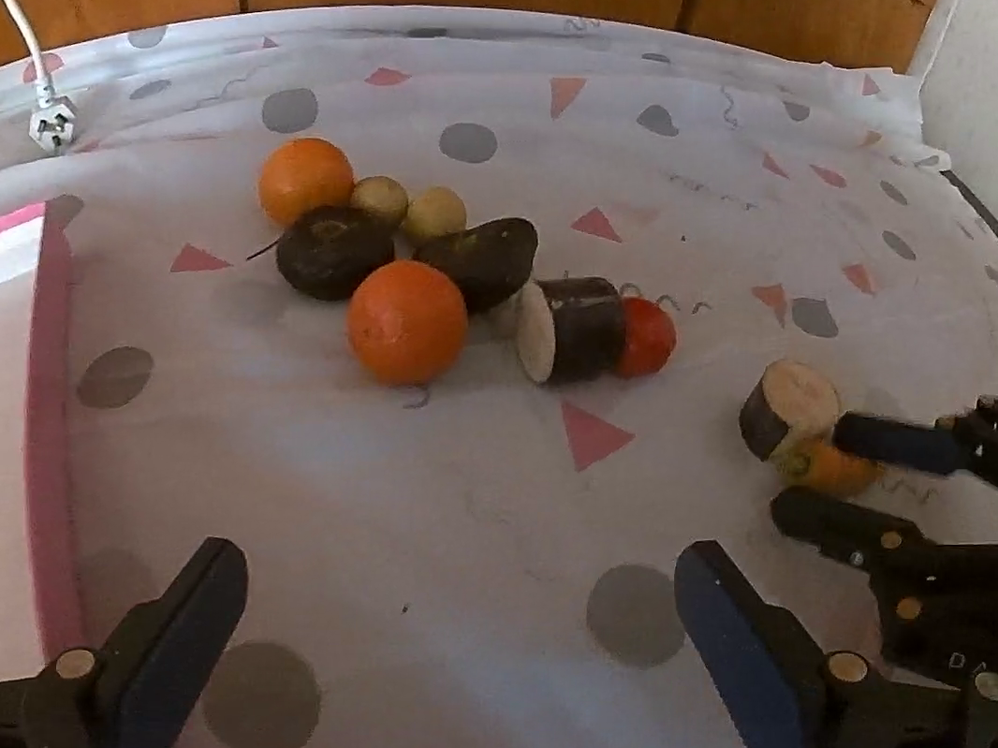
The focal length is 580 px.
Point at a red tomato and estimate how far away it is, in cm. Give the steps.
Position in the image: (644, 337)
Edge pixels: (643, 376), (651, 301)
Apparent span = √((651 - 643)² + (376 - 301)²) = 75 px
Actual span ≈ 2.7 cm
Depth = focal length · actual span / apparent span = 580 · 2.7 / 75 = 20.9 cm
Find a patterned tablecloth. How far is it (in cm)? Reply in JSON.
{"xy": [464, 476], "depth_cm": 17.0}
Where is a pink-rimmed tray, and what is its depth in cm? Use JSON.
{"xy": [53, 383], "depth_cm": 15.7}
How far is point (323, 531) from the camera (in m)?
0.152
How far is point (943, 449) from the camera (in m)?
0.150
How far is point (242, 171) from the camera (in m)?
0.253
